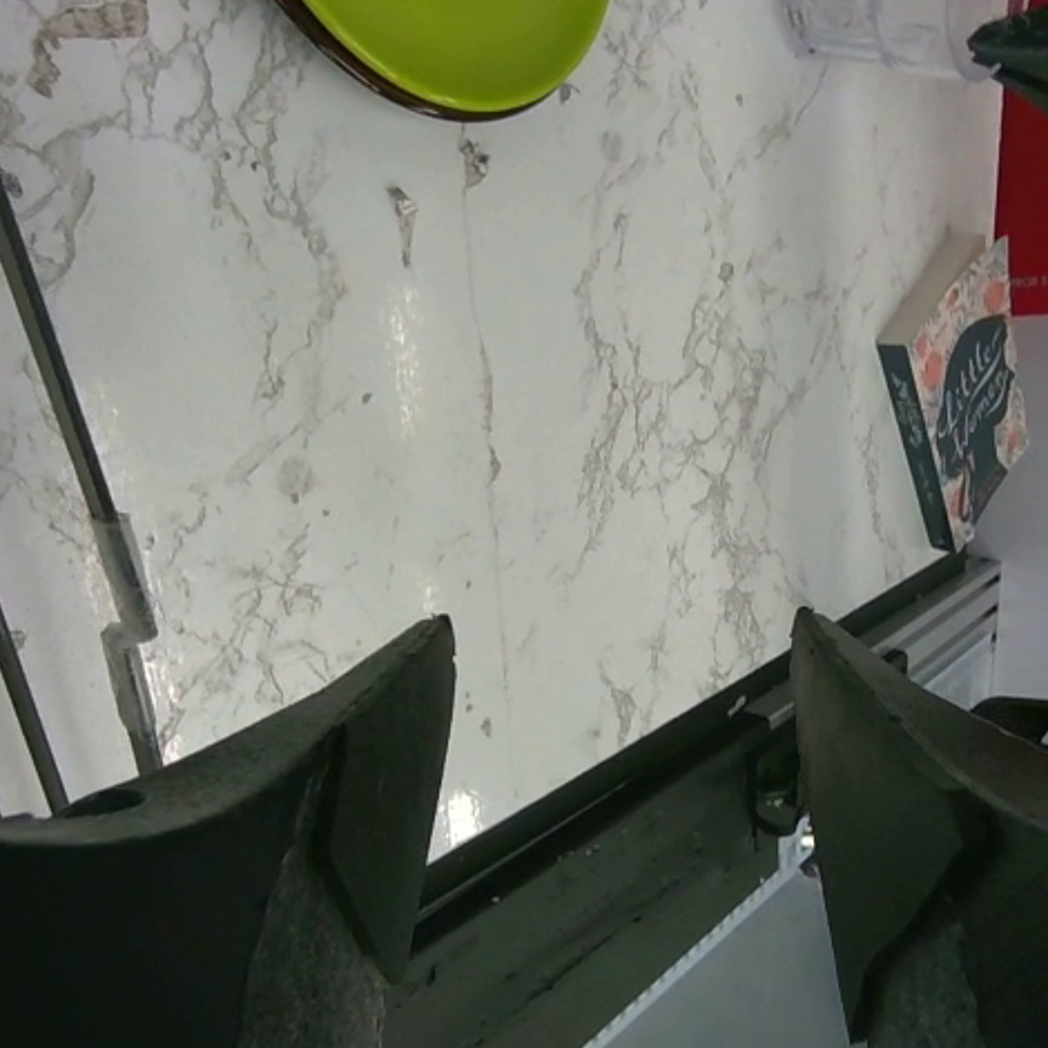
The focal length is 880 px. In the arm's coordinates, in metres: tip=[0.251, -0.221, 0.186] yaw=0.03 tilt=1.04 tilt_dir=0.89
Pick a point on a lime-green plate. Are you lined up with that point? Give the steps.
Lime-green plate: at (467, 47)
Where the gripper would land if it went straight down: (201, 525)
Error right in the image: about 0.091 m
Error up in the image: about 0.153 m
Image right, in the arm's axes = (cos(yaw), sin(yaw)) = (cos(0.03), sin(0.03)) = (1.000, 0.030)
Image up, in the arm's axes = (-sin(yaw), cos(yaw)) = (-0.030, 1.000)
Move = error right * image right + error up * image up = 0.091 * (1.000, 0.030) + 0.153 * (-0.030, 1.000) = (0.086, 0.156) m
Target = tip + move = (0.251, -0.221) + (0.086, 0.156) = (0.337, -0.065) m
Distance to move = sqrt(0.086^2 + 0.156^2) = 0.178 m
Lined up (within 0.02 m)? 0.178 >= 0.02, so no
